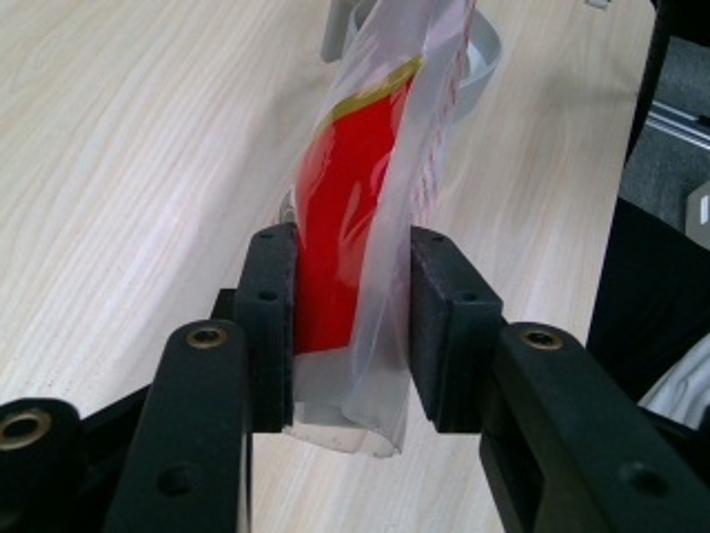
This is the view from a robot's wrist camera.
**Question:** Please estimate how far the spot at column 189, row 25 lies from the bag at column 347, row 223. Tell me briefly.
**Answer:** About 34.7 cm, straight-line.

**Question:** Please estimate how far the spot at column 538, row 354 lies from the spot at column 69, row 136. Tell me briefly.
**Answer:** About 34.6 cm, straight-line.

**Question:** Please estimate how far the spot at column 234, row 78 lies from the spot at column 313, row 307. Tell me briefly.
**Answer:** About 30.9 cm, straight-line.

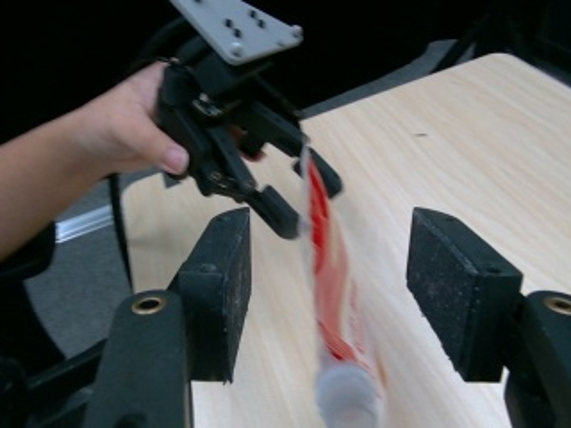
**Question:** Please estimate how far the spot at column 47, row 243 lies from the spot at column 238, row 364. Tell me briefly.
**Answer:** About 22.8 cm, straight-line.

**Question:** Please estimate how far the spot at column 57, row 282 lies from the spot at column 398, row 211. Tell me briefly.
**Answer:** About 115.0 cm, straight-line.

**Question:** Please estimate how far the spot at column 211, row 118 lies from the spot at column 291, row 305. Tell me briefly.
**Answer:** About 19.4 cm, straight-line.

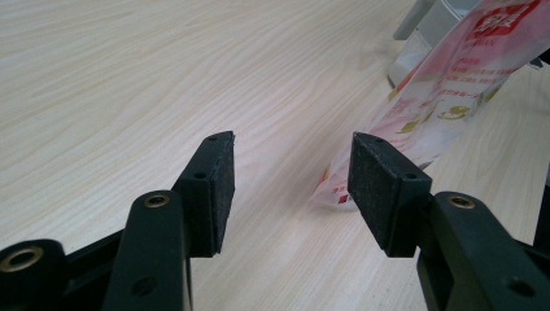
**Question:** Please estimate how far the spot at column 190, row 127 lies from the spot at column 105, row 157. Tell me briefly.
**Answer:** About 7.3 cm, straight-line.

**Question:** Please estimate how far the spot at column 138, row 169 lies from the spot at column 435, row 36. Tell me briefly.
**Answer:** About 30.9 cm, straight-line.

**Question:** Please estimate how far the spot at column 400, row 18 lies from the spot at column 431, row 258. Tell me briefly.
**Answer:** About 48.1 cm, straight-line.

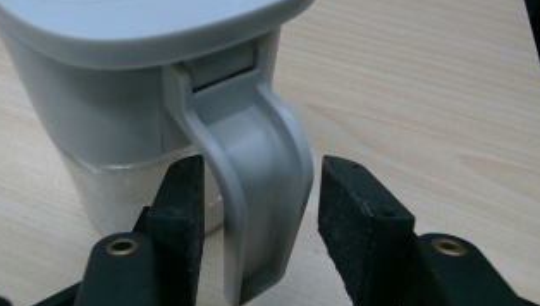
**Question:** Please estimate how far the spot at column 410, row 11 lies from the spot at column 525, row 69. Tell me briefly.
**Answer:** About 9.0 cm, straight-line.

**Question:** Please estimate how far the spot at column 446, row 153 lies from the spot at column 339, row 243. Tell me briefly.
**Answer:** About 15.2 cm, straight-line.

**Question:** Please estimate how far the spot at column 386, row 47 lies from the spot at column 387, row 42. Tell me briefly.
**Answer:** About 0.7 cm, straight-line.

